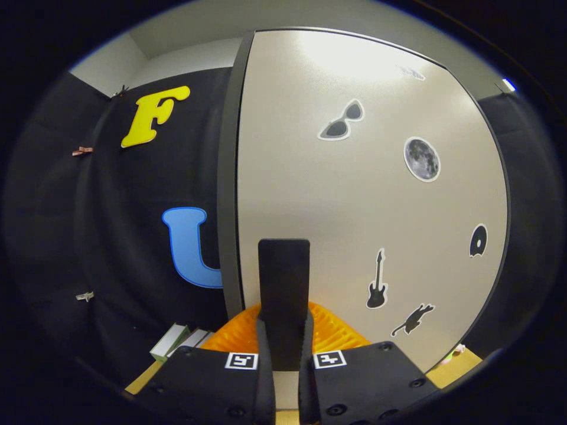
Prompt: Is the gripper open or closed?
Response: It looks closed.

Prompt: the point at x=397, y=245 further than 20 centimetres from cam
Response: no

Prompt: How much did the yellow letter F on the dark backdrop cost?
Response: Can't tell from the photo.

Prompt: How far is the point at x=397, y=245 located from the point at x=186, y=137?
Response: 71.1 centimetres

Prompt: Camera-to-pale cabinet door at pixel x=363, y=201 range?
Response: 15.3 centimetres

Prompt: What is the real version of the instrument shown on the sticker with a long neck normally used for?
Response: A guitar is normally used for playing music.

